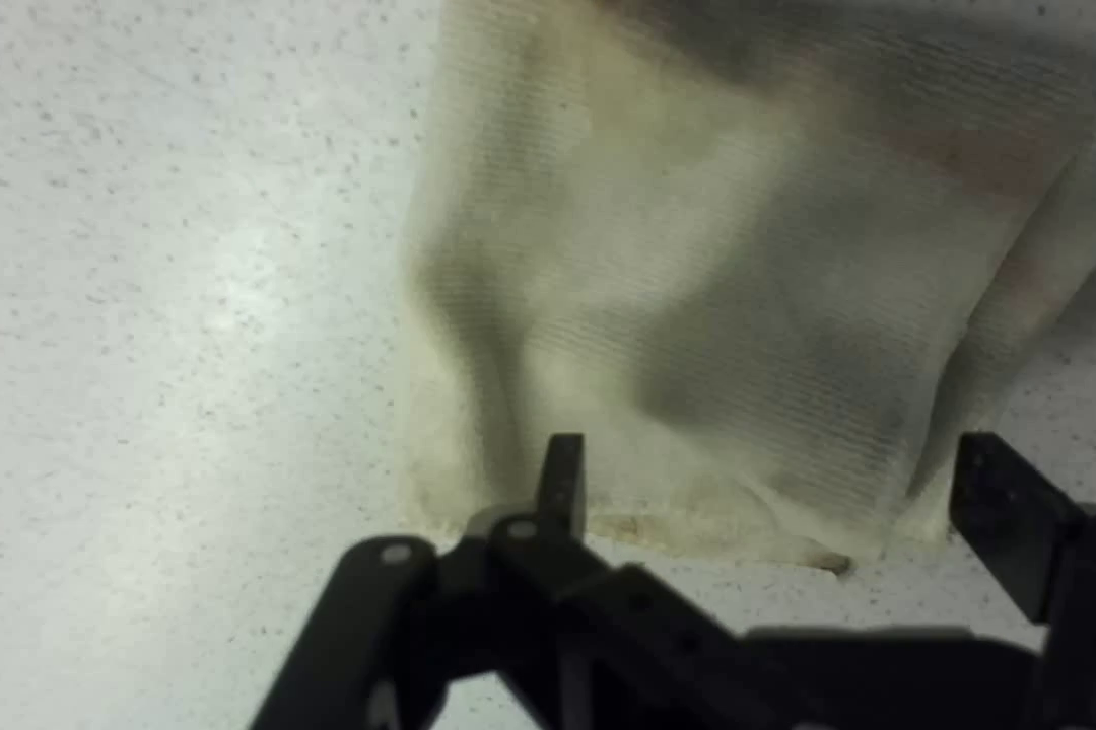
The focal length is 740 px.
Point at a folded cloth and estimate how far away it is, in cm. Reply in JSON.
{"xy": [702, 284], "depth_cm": 17.8}
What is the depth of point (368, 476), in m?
0.233
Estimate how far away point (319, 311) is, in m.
0.207
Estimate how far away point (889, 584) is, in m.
0.240
